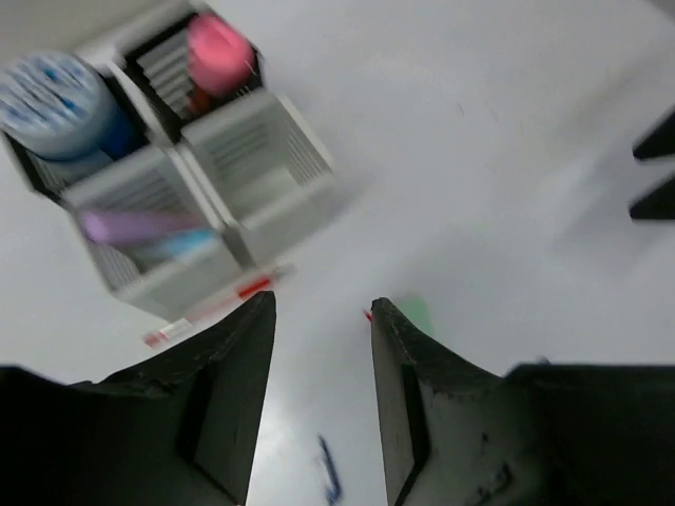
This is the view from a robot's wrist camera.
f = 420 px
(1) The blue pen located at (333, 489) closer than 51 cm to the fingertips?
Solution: Yes
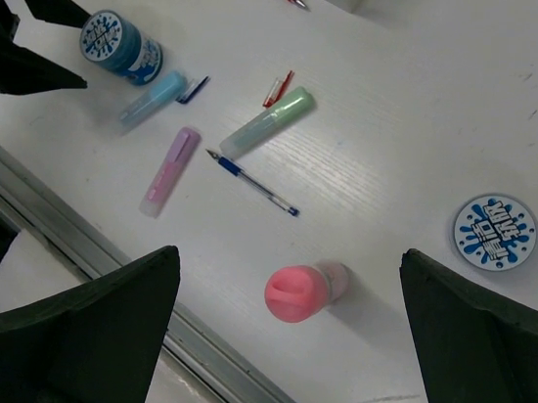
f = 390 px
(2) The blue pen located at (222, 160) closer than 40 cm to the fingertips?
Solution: Yes
